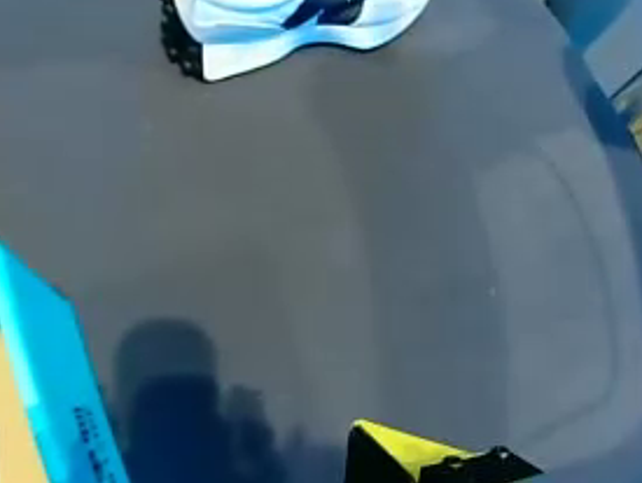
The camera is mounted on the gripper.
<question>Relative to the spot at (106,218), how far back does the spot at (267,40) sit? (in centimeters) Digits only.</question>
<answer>5.2</answer>
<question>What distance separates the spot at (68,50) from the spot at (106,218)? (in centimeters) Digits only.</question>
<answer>16.9</answer>
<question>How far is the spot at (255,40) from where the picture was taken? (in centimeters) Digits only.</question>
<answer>37.8</answer>
